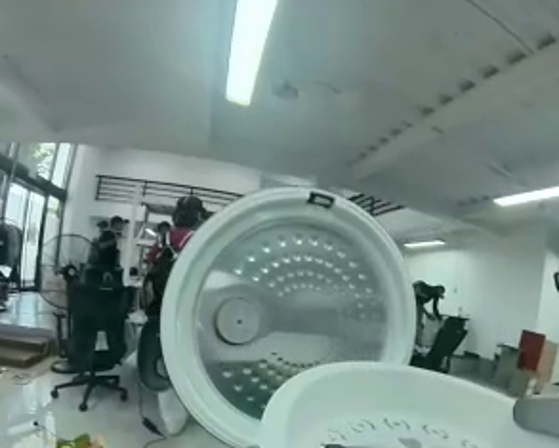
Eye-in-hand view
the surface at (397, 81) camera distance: 2.3 m
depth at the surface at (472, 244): 4.9 m
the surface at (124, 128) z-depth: 3.3 m
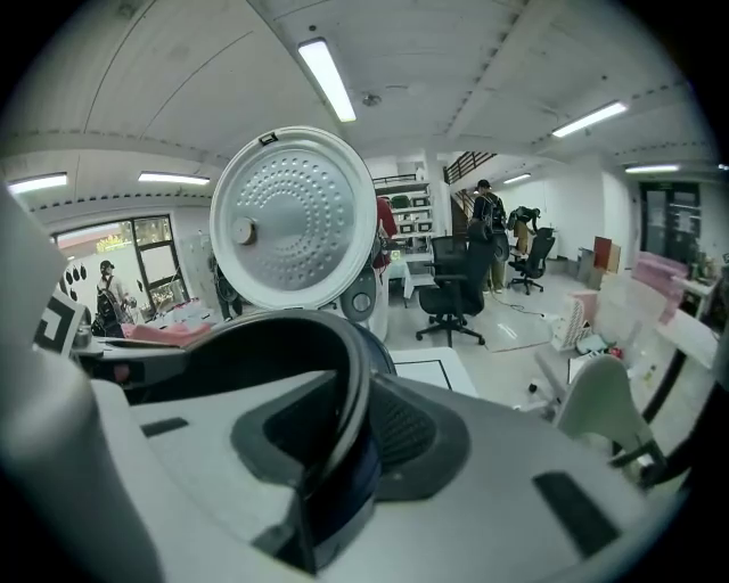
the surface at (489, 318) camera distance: 1.8 m
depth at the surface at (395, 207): 2.7 m
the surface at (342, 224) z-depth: 0.2 m
